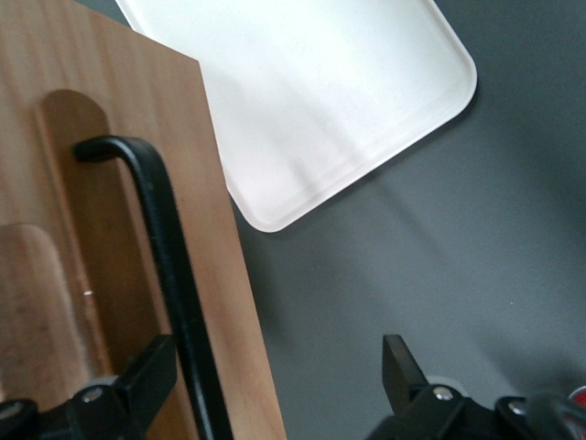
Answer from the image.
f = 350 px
**Question:** Distance of point (38, 97) from the lens (cm)?
**Answer:** 12cm

**Question:** Let me know the depth of point (55, 313). I need it in cm.
**Answer:** 12cm

**Question:** does point (168, 365) exceed 29cm in distance from the camera
Answer yes or no.
**Answer:** No

**Question:** Point (127, 402) further away than point (263, 274)? Answer yes or no.
**Answer:** No

**Question:** Determine whether point (376, 396) is positioned farther from the camera than point (200, 407). Answer yes or no.
**Answer:** Yes

